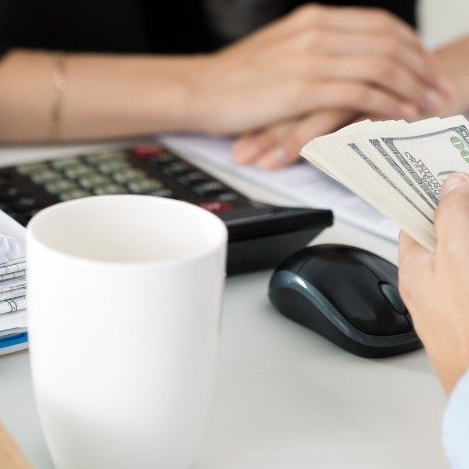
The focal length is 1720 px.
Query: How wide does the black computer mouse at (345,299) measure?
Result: roughly 1.9 inches
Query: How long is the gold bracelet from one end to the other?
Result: roughly 2.4 inches
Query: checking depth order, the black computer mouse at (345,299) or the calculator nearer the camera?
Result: the black computer mouse
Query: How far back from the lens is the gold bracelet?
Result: roughly 45.2 inches
